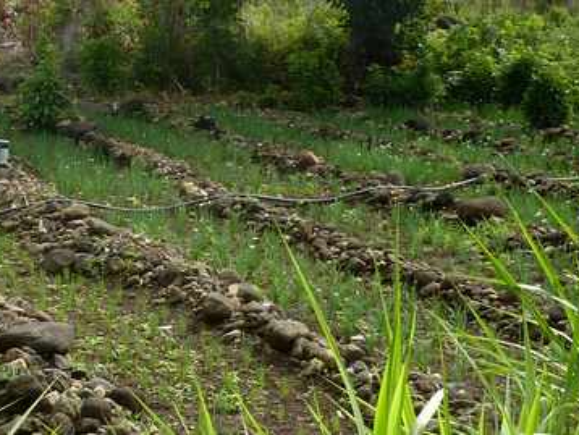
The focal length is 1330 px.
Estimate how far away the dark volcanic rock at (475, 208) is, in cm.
660.2
